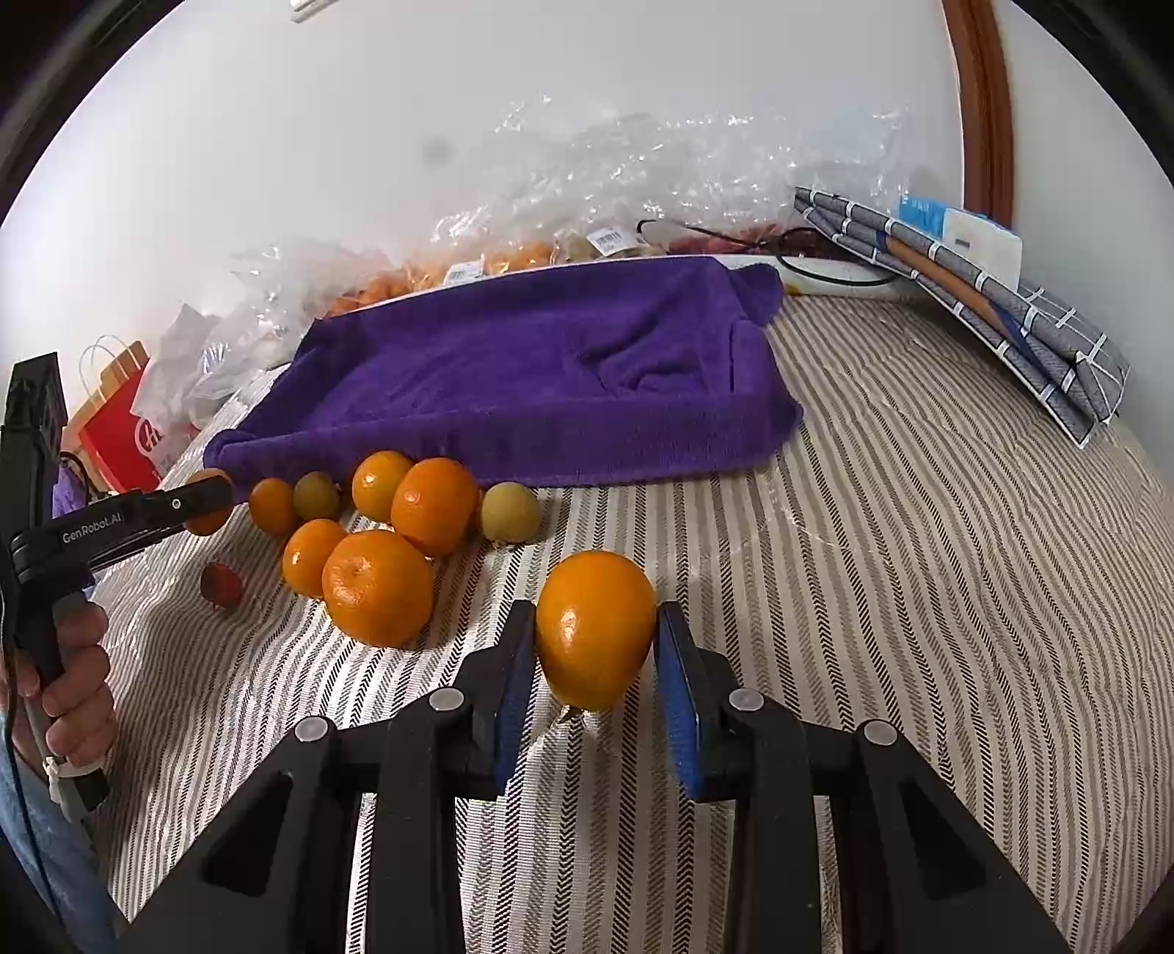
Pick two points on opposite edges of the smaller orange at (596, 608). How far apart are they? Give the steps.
Actual span ≈ 4.2 cm
Edge pixels: (593, 713), (598, 550)
Apparent span = √((598 - 593)² + (713 - 550)²) = 163 px
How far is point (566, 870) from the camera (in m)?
0.091
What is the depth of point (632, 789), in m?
0.106
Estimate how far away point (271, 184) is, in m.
0.391
